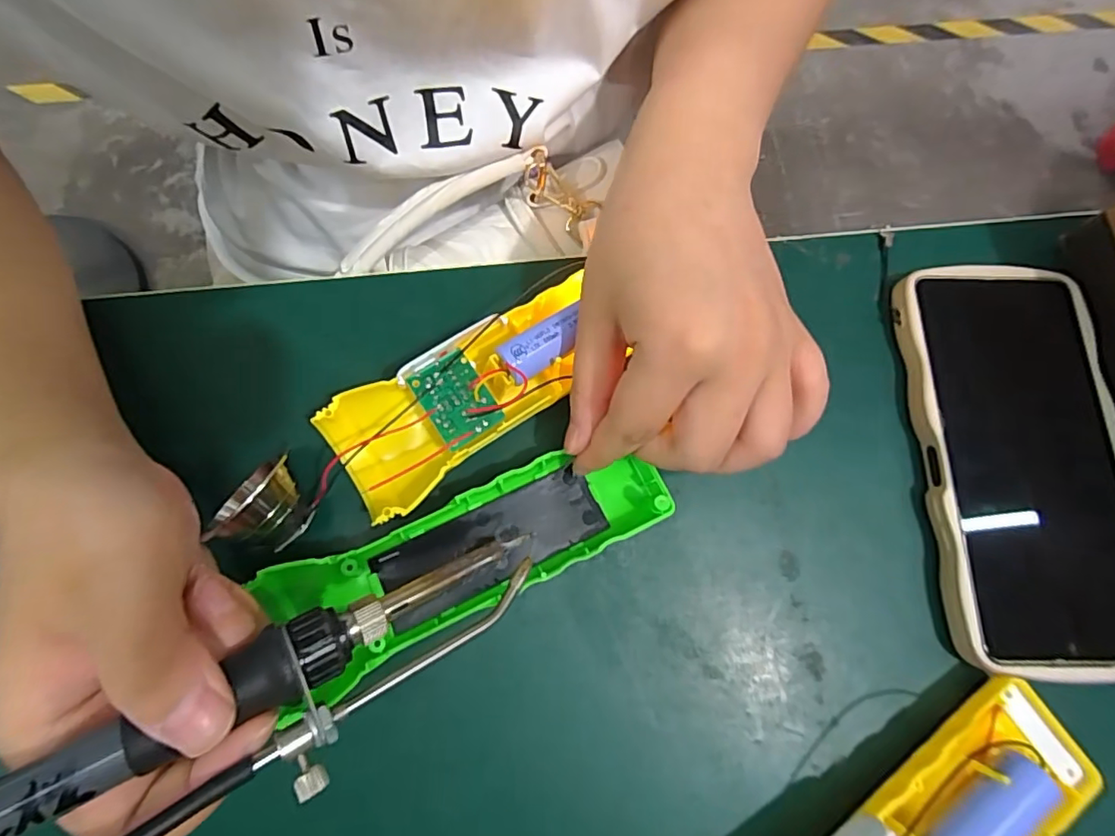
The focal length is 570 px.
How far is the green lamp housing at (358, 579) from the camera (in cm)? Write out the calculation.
Edges: (313, 698), (673, 498)
Real size ~ 16.2 cm
Apparent size = sqrt((673 - 313)**2 + (698 - 498)**2) = 412 px
Depth = focal length * real size / apparent size = 570 * 16.2 / 412 = 22.4 cm
